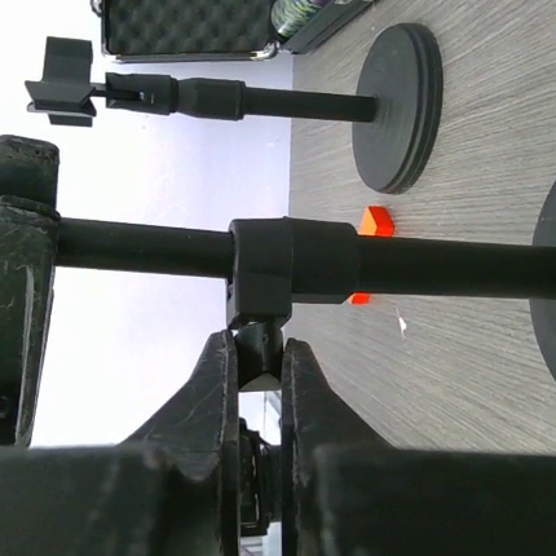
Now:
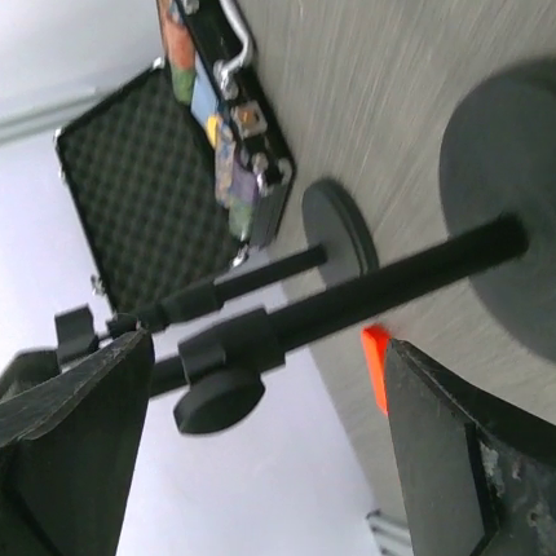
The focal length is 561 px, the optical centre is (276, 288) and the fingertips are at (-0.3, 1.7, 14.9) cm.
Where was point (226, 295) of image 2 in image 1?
[250, 109]
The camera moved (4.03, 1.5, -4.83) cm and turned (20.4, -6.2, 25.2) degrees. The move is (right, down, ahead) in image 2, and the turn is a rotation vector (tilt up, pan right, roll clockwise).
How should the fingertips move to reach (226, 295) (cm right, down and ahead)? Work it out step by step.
Same point in image 1: (250, 109)
Lens distortion: small
Without the rotation = (250, 109) rotated by (-20.4, 6.2, -25.2) degrees = (281, 322)
Parallax in x = 281 - 226 = 55 px
Pixels from centre = 281 - 276 = 5 px
Depth = (focal length * move right - pixels from centre * move ahead) / parallax = (561 * 4.03 - 5 * (-4.83)) / 55 = (2260.83 - (-24.15)) / 55 = 2284.98 / 55 = 41.5 cm
Right of the camera = (x - centre x) * depth / focal length = (226 - 276) * 41.5 / 561 = -3.7 cm
Down from the camera = (y - centre y) * depth / focal length = (295 - 288) * 41.5 / 561 = 0.5 cm
From the fingertips = (right, down, depth) - fingertips = (-3.7, 0.5, 41.5) - (-0.3, 1.7, 14.9) = (-3.4, -1.2, 26.6) cm
Is that point where the fingertips would close? no
